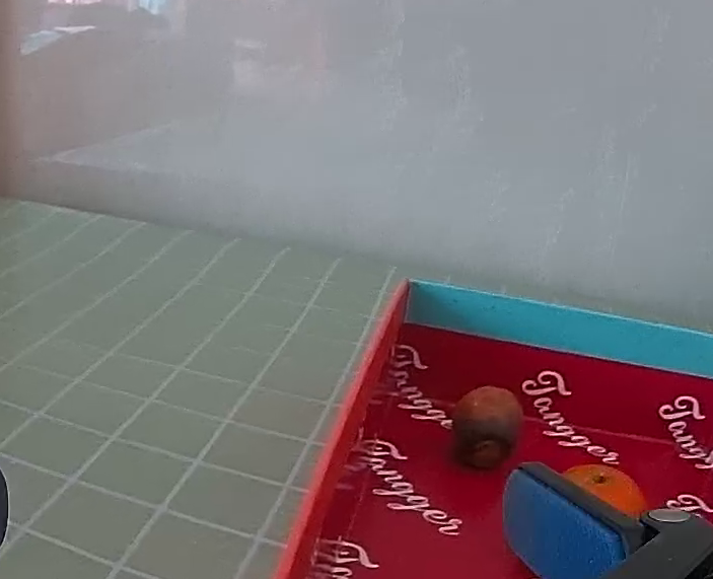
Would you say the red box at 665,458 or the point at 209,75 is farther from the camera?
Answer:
point at 209,75
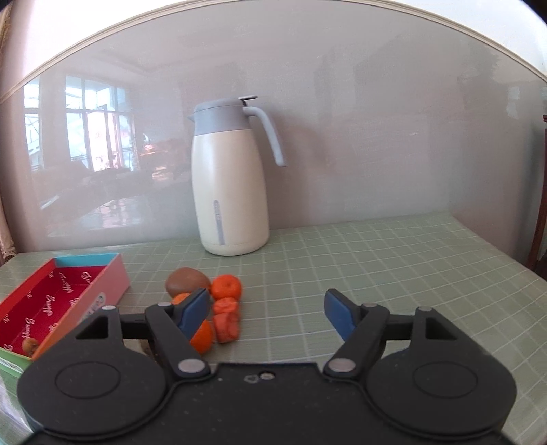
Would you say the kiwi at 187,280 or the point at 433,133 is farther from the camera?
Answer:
point at 433,133
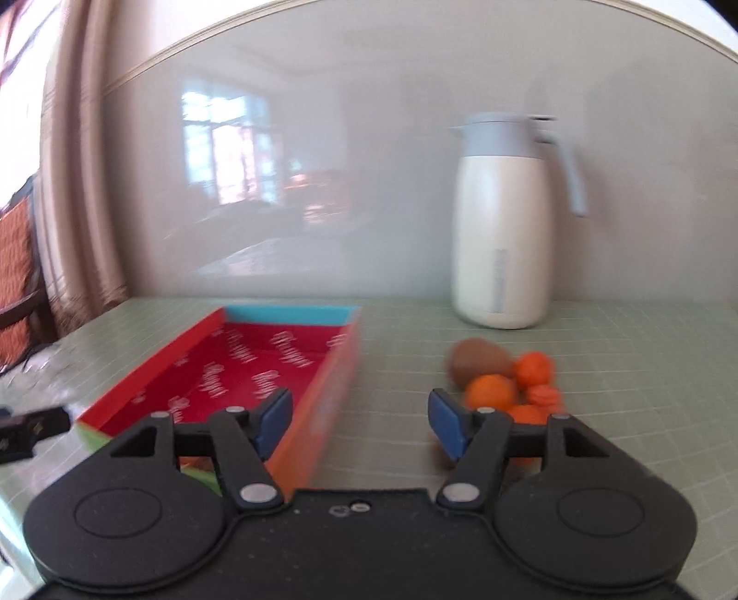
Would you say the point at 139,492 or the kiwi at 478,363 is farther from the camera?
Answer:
kiwi at 478,363
